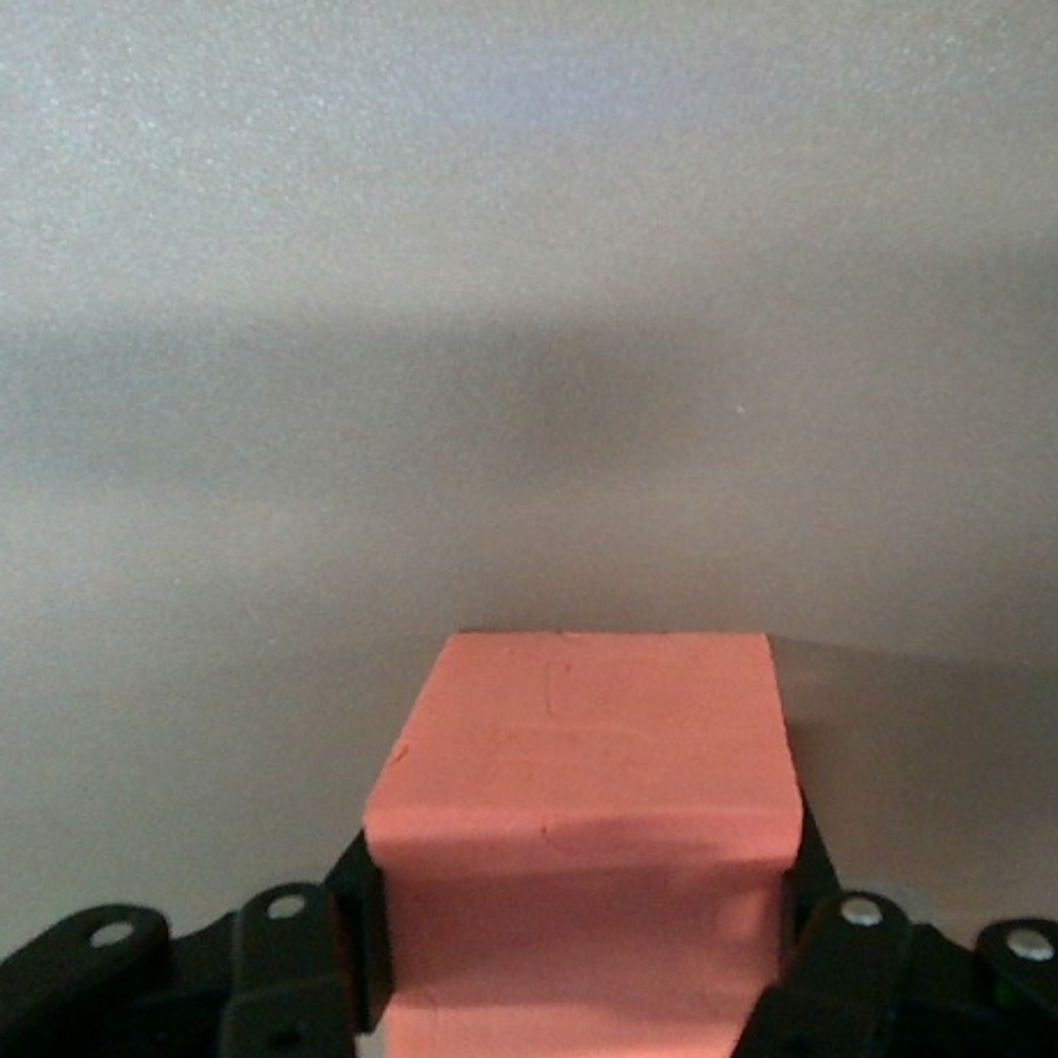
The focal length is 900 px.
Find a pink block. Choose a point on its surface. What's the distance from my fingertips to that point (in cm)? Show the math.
Where the fingertips would meet: at (598, 852), depth ≈ 16.4 cm
Pink block: at (584, 810), depth ≈ 12.1 cm
Forward = object depth - fingertip depth = 12.1 - 16.4 = -4.3 cm
Right of the fingertips ≈ 0.1 cm
Down from the fingertips ≈ -2.2 cm
Distance = √(forward² + right² + down²) = √((-4.3)² + 0.1² + (-2.2)²) = 4.8 cm
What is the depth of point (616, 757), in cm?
13.2
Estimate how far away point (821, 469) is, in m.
0.162
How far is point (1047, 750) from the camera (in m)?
0.180
